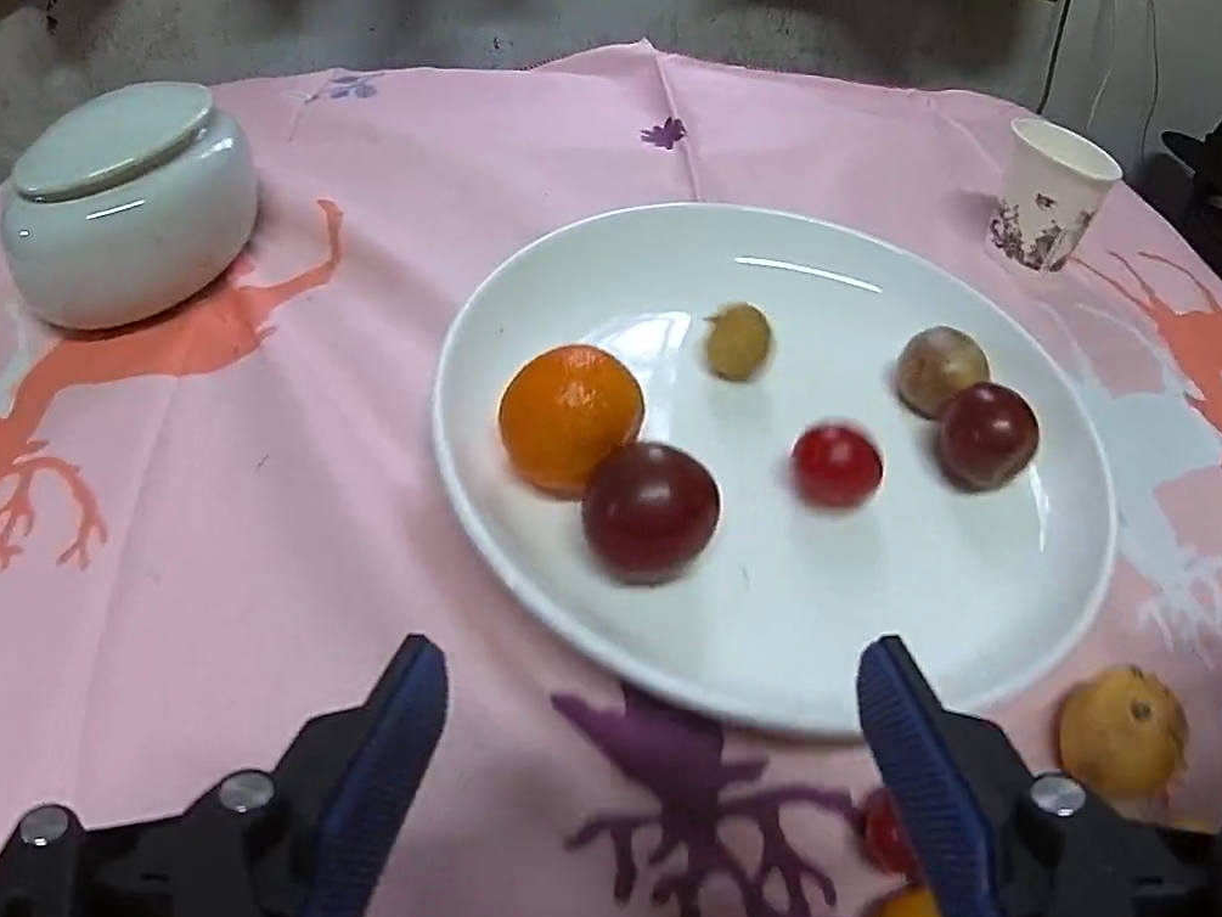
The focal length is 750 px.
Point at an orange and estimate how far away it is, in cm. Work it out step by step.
Pixel: (572, 406)
Edges: (515, 469), (617, 361)
Size in the image = √((617 − 515)² + (469 − 361)²) = 149 px
Physical size ≈ 4.6 cm
Depth = focal length × physical size ÷ size in the image = 750 × 4.6 ÷ 149 = 23.2 cm
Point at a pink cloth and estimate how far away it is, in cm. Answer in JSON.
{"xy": [91, 577], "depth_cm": 19.8}
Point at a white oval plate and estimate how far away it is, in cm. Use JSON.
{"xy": [990, 588], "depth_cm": 24.4}
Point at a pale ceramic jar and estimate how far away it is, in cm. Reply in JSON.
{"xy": [133, 197], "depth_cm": 24.8}
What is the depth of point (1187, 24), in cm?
91.3
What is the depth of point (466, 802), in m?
0.179
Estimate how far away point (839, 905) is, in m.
0.170
